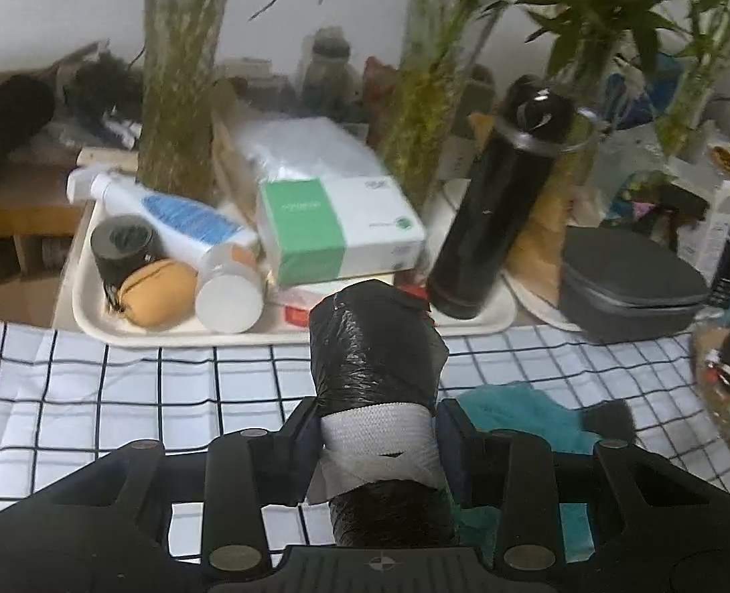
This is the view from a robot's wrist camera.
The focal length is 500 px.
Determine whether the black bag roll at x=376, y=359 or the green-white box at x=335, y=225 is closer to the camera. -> the black bag roll
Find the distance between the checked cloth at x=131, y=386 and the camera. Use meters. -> approx. 0.345m
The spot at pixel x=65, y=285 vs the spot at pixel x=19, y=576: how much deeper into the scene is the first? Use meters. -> approx. 0.351m
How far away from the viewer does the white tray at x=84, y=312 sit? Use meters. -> approx. 0.370m
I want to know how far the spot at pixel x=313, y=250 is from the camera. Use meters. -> approx. 0.399m
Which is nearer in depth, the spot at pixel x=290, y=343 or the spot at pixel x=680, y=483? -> the spot at pixel x=680, y=483
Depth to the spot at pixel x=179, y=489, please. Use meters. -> approx. 0.089m
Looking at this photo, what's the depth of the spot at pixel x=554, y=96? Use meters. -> approx. 0.363m
